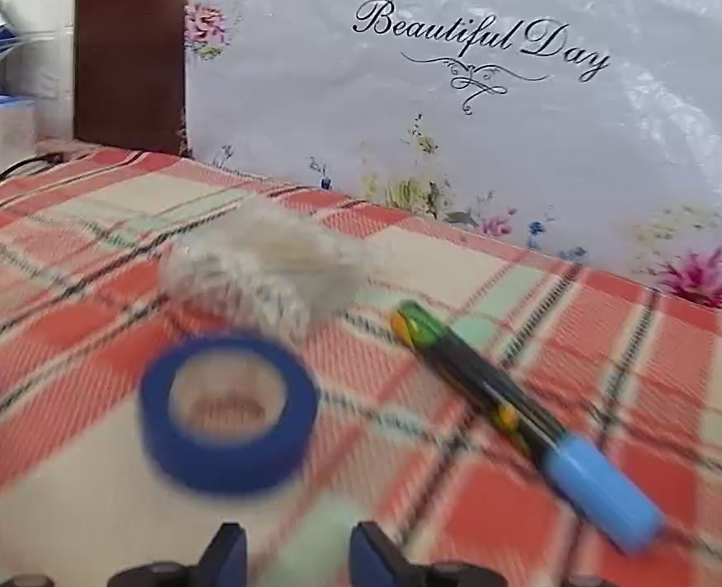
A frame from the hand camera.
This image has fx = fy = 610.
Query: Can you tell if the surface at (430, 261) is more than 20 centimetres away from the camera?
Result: yep
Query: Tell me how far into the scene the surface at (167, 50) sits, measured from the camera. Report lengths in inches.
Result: 18.7 inches
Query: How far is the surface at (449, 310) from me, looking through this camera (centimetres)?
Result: 27.5 centimetres
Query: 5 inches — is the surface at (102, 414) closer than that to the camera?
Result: nope
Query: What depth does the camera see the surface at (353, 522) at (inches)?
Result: 6.3 inches
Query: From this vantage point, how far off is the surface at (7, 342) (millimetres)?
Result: 223 millimetres
